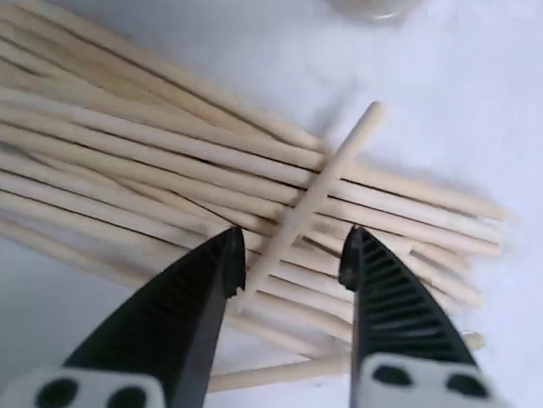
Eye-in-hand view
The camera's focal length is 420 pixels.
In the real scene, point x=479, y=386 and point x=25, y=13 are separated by 17.4 cm, point to point.
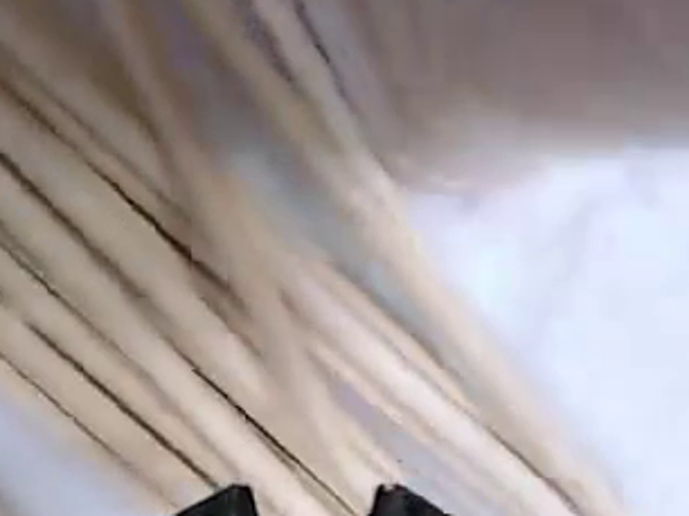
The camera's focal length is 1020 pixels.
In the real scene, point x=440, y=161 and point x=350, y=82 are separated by 2.0 cm, point to point.
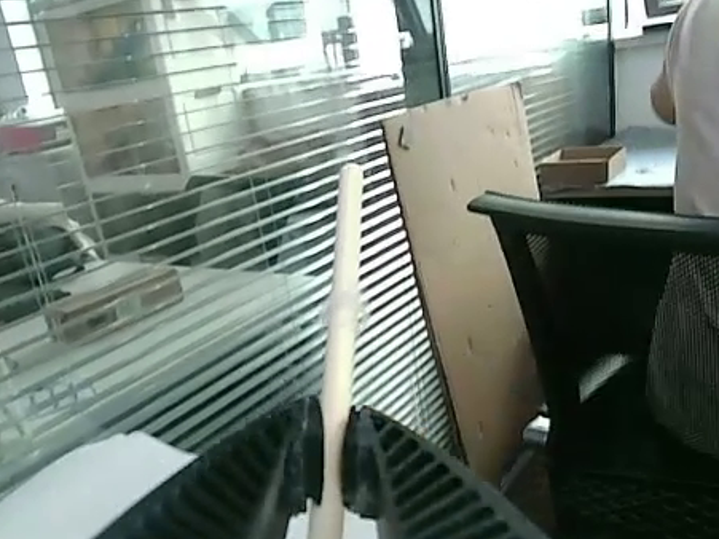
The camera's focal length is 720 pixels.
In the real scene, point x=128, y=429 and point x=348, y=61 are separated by 51.0 cm, point to point.
